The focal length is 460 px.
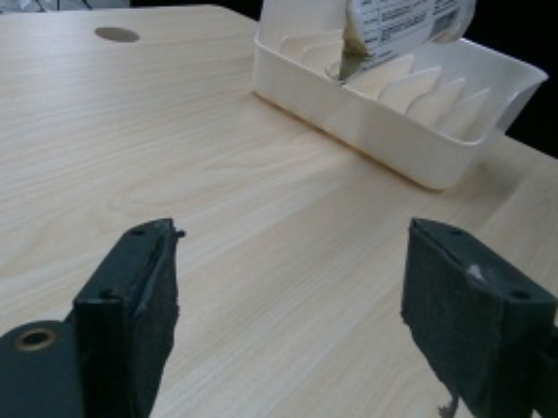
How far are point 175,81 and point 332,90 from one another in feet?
0.51

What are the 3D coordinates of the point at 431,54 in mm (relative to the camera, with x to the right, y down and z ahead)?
(148, -151, 461)

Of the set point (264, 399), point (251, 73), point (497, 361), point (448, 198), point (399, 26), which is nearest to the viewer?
point (497, 361)

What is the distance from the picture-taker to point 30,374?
0.191ft

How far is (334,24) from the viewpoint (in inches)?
19.93

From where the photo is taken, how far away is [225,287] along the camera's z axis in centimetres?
24.3

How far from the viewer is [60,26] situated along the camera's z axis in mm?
494

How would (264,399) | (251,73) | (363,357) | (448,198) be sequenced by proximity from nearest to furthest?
(264,399) < (363,357) < (448,198) < (251,73)

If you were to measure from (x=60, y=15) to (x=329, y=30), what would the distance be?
0.31m

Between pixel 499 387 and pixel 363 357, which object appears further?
pixel 363 357

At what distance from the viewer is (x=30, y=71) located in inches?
15.35

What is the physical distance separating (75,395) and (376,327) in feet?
0.69

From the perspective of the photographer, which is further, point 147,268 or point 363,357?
point 363,357

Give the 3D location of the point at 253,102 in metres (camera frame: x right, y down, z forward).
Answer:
(-0.025, -0.102, 0.448)

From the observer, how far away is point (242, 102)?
0.44 m

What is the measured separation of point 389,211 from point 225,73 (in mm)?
250

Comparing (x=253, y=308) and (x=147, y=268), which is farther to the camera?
(x=253, y=308)

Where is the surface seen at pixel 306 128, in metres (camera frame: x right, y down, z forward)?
(0.025, -0.074, 0.428)

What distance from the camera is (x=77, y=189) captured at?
0.908 feet

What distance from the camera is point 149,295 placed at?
2.99 inches

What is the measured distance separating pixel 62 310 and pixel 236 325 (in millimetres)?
81

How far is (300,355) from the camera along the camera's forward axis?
219mm

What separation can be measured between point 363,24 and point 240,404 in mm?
235
